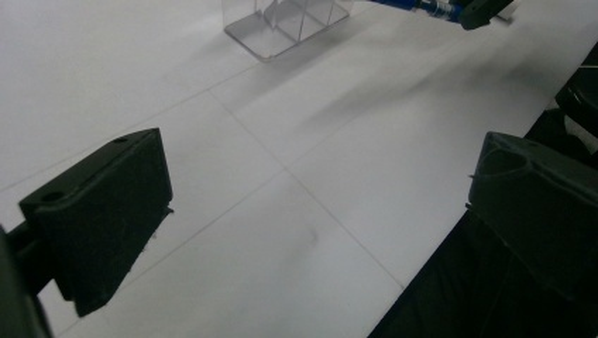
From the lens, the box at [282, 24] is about 26.9 cm away.
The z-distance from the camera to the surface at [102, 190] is 6.3 cm.
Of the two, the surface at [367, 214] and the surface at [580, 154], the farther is the surface at [580, 154].
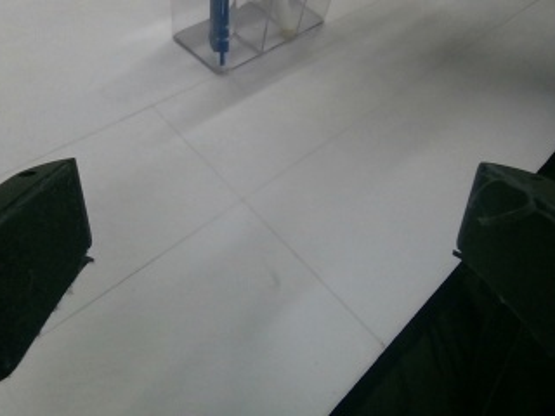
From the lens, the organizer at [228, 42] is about 25.8 cm away.
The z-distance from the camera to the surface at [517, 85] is 33.6 cm.
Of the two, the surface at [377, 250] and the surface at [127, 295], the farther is the surface at [377, 250].
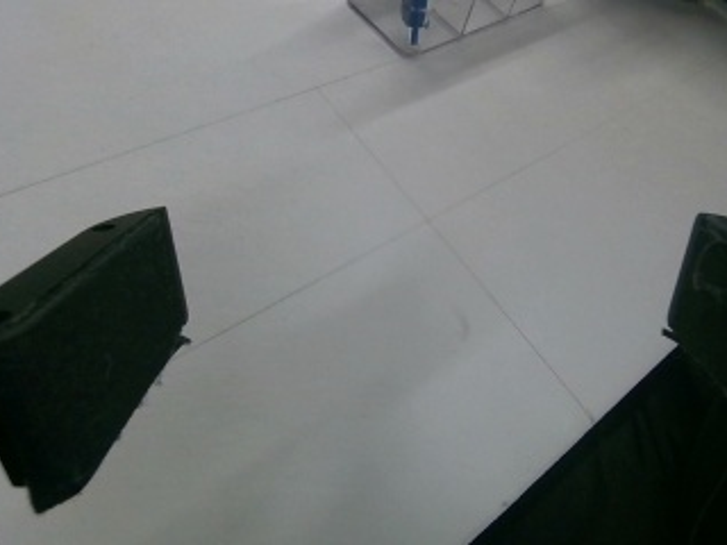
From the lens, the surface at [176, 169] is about 21.3 cm away.
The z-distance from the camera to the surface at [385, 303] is 19.8 cm.
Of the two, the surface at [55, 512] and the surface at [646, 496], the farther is the surface at [646, 496].
